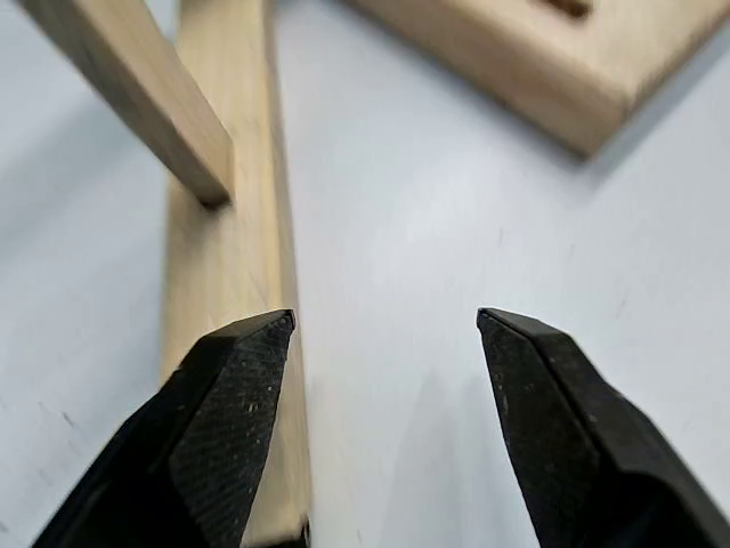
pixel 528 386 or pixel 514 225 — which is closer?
pixel 528 386

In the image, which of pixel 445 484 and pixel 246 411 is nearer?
pixel 246 411

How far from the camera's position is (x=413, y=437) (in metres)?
0.114

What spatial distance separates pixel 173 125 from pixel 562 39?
15.1cm

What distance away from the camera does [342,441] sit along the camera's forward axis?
4.55 inches

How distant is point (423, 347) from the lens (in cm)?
12.5

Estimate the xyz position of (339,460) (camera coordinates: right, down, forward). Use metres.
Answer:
(-0.012, 0.054, 0.113)

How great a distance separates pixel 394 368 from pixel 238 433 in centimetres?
6.5

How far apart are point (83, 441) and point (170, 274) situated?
0.220 feet

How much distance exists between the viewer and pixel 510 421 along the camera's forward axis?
81 millimetres

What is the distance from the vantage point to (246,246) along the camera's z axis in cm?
11.6

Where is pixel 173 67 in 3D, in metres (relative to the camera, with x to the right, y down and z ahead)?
(-0.059, -0.067, 0.102)

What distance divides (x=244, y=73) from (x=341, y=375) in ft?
0.450

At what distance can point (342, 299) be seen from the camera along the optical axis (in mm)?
134

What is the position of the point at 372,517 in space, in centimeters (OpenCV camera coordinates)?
(-0.1, 6.8, 10.6)

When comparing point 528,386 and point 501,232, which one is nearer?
point 528,386

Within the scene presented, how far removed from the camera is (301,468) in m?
0.107

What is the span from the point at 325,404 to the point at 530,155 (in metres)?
0.136

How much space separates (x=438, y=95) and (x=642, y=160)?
95 mm

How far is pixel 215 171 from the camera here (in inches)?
4.41

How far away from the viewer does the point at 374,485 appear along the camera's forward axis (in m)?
0.110
